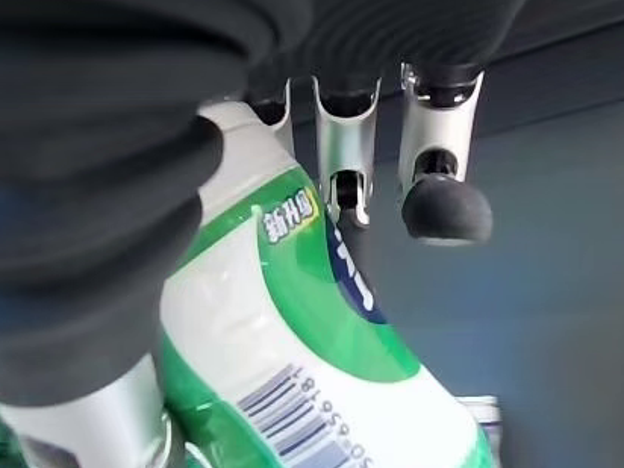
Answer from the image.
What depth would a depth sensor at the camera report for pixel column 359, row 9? 7.1 cm
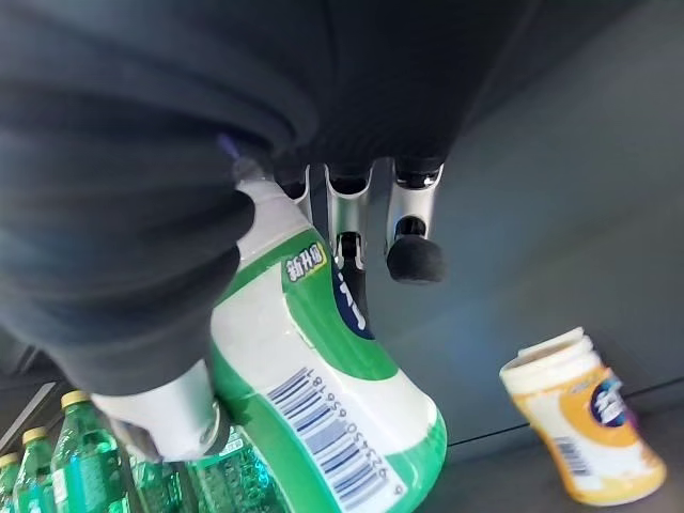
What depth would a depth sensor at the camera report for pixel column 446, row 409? 38.9 cm
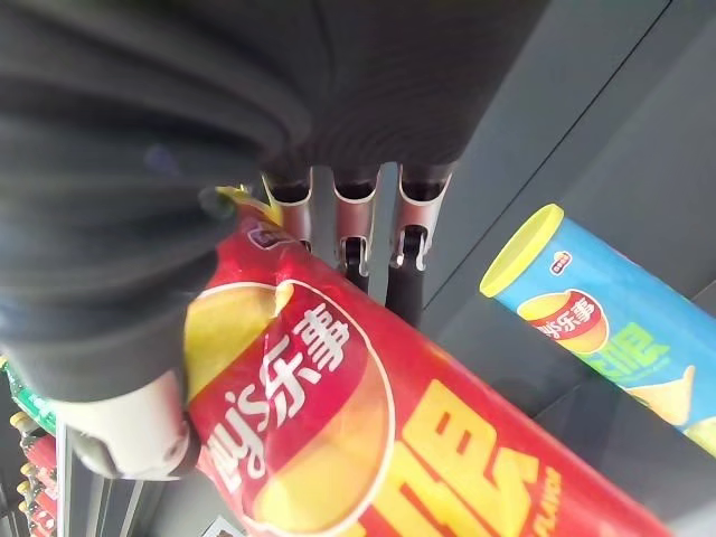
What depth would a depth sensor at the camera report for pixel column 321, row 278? 9.3 cm
